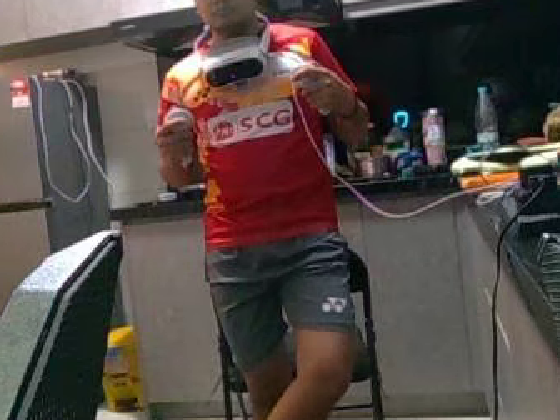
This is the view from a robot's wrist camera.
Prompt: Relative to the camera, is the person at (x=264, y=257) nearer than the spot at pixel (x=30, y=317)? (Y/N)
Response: N

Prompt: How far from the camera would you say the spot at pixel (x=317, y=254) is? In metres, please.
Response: 1.360 metres

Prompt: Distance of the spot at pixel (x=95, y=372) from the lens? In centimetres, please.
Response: 9.7 centimetres

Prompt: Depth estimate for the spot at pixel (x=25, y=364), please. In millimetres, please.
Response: 77 millimetres

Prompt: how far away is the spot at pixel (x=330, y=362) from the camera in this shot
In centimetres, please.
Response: 130.5 centimetres

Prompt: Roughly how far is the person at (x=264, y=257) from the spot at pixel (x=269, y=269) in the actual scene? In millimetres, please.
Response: 25 millimetres

